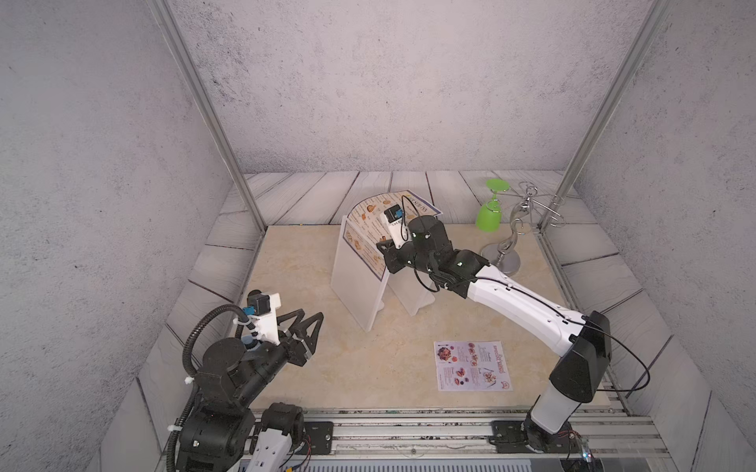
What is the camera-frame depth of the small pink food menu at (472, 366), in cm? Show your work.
Edge pixels: (471, 340), (473, 391)
Physical size ~ 14.3 cm
Size in the image = sqrt((473 - 471)**2 + (391 - 340)**2) = 51 px
Focal length ~ 300 px
Depth = focal length * physical size / size in the image = 300 * 14.3 / 51 = 84.1 cm
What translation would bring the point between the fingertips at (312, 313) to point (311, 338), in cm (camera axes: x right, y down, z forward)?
0.9, 3.8, -4.7
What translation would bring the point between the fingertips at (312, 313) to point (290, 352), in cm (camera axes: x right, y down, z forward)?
-1.7, 4.8, -9.2
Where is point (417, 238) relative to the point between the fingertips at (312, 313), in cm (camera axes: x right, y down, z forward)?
21.3, -15.6, -4.5
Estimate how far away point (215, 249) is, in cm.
95.1
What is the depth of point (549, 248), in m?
1.220
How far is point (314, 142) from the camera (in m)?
0.997
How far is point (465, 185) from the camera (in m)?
1.135
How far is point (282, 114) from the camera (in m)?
0.920
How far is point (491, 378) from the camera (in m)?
0.848
